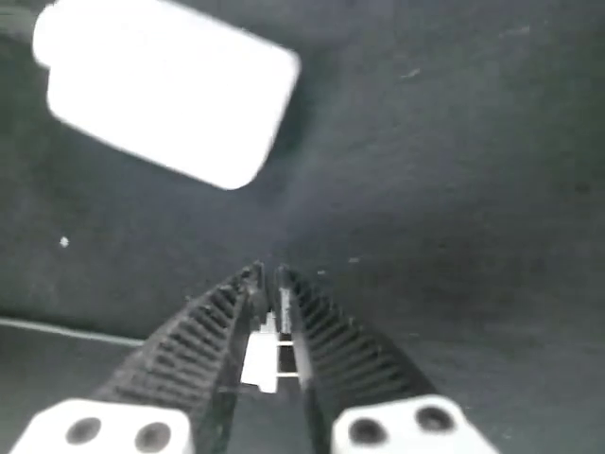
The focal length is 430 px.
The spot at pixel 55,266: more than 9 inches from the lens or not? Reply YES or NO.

NO

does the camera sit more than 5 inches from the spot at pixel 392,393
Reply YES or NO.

NO

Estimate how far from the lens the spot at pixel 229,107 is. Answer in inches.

3.6 inches

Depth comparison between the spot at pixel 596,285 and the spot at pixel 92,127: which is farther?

the spot at pixel 596,285

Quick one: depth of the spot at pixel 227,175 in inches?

3.9 inches

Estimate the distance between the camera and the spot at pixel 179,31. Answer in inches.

3.4 inches

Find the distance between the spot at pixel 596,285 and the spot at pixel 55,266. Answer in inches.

6.4 inches

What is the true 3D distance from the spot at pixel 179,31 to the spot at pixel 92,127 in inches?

1.2 inches

